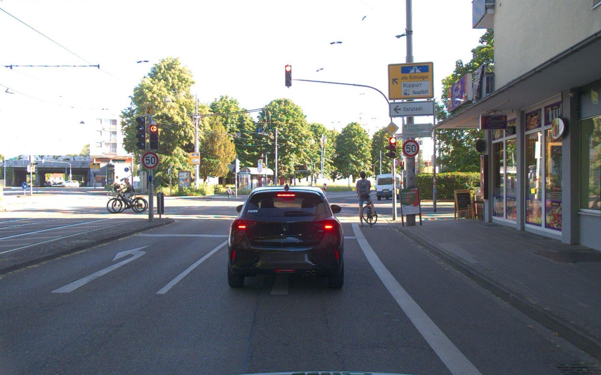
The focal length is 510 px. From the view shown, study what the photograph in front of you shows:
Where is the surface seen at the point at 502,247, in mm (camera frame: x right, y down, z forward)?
(4112, 1245, 10528)

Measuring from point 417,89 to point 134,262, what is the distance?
11.7m

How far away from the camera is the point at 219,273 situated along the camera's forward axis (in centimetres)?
851

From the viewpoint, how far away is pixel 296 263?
6836 mm

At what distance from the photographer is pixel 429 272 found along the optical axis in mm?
8727

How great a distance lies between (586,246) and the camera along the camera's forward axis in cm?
1013

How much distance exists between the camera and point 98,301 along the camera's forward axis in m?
6.45

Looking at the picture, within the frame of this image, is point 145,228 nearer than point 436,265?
No

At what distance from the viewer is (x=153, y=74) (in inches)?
2381

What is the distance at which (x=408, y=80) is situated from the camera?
17495 millimetres

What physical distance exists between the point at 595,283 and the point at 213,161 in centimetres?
5760

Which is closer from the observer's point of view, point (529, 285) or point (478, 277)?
point (529, 285)

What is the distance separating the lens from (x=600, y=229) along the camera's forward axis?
9879mm

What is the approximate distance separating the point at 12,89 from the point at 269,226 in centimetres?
3376

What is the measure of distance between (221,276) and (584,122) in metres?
8.05

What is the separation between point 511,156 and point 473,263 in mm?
7514

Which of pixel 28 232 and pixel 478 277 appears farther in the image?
pixel 28 232

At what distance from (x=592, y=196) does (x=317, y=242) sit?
696cm

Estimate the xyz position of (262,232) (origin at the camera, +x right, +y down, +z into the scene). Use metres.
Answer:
(-0.60, 0.63, 7.05)

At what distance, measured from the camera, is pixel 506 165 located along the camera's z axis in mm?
15302

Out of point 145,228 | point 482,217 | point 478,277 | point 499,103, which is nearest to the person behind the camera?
point 478,277

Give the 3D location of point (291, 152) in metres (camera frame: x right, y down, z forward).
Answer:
(-2.16, -4.71, 76.59)

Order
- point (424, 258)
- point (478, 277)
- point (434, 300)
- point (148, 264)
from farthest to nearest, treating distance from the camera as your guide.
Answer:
point (424, 258)
point (148, 264)
point (478, 277)
point (434, 300)
